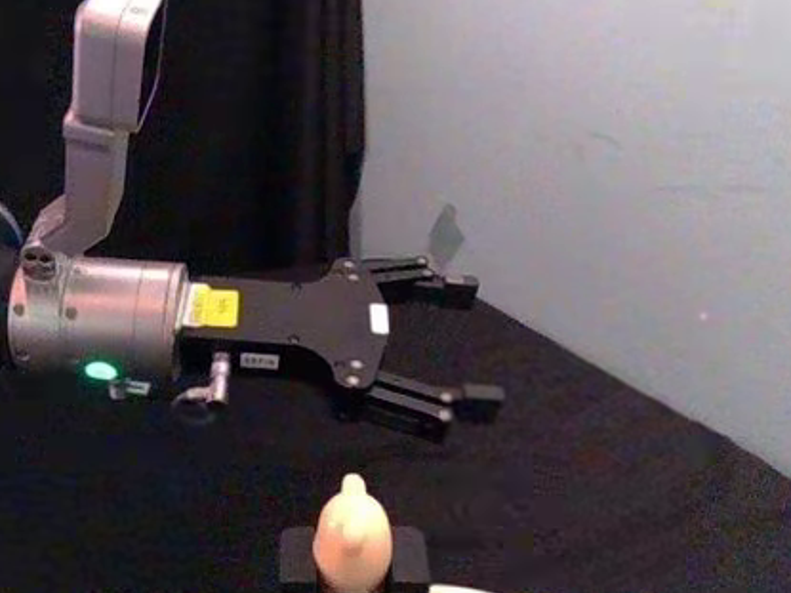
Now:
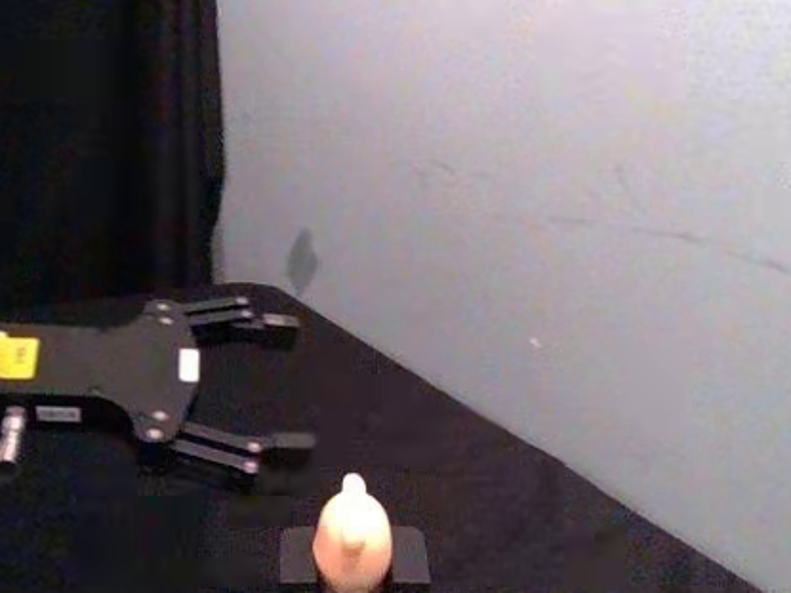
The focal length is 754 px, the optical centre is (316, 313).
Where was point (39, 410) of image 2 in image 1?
[242, 357]
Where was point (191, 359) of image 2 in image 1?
[381, 313]
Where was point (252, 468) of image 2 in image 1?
[446, 416]
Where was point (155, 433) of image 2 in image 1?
[354, 380]
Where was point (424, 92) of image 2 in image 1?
[586, 60]
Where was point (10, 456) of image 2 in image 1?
[220, 396]
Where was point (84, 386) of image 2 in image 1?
[284, 335]
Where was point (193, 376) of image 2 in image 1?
[384, 329]
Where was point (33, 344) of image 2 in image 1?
[234, 295]
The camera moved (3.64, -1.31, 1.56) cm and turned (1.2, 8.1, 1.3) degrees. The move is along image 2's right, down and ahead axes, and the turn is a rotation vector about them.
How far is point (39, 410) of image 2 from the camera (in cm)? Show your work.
Match in image 1: (242, 357)
Lens distortion: small
Corrected for the turn = (242, 357) rotated by (-1.2, -8.1, -1.3) degrees = (133, 377)
Shift in x = 133 - 39 = 94 px
Pixels from centre = 133 - 316 = -183 px
Depth = (focal length · move right - pixels from centre · move ahead) / shift = (754 · 3.64 - (-183) · 1.56) / 94 = (2744.56 - (-285.48)) / 94 = 3030.04 / 94 = 32.2 cm
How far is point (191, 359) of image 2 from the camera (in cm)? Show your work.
Match in image 1: (381, 313)
Lens distortion: small
Corrected for the turn = (381, 313) rotated by (-1.2, -8.1, -1.3) degrees = (274, 329)
Shift in x = 274 - 191 = 83 px
Pixels from centre = 274 - 316 = -42 px
Depth = (focal length · move right - pixels from centre · move ahead) / shift = (754 · 3.64 - (-42) · 1.56) / 83 = (2744.56 - (-65.52)) / 83 = 2810.08 / 83 = 33.9 cm
